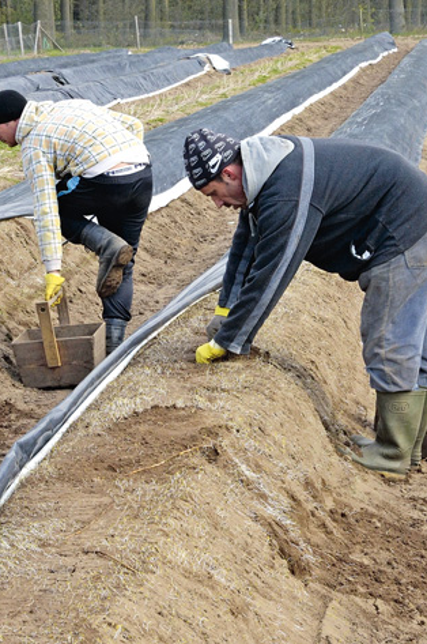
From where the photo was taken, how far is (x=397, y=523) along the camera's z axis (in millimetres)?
4638

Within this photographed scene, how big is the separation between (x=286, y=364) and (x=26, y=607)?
2.41 metres

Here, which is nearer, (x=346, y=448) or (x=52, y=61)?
(x=346, y=448)

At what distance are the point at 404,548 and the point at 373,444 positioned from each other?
2.57 ft

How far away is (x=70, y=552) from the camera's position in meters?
3.51

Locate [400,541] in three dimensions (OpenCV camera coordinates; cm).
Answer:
(75, 88, 446)

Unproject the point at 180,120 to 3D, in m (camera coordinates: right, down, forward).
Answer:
(-0.39, -2.33, 12.64)

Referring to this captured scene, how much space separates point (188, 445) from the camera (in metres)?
4.31

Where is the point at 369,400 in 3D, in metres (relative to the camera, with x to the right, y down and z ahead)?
(0.87, 0.44, 6.17)

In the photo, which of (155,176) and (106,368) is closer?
(106,368)

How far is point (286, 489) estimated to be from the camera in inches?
172

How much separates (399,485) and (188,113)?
10.4m

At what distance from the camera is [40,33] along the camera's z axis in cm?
3052

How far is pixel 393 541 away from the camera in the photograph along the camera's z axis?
445cm

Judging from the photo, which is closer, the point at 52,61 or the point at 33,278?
the point at 33,278

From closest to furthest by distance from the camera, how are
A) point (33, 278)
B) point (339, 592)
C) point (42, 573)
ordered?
point (42, 573)
point (339, 592)
point (33, 278)

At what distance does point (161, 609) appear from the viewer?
328cm

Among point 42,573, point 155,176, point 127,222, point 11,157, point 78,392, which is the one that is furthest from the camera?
point 11,157

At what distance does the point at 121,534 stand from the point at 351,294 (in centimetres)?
425

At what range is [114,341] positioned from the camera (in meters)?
6.07

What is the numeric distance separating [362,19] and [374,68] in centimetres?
1784

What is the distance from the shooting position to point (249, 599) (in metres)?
3.63

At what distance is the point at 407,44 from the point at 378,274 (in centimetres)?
3265
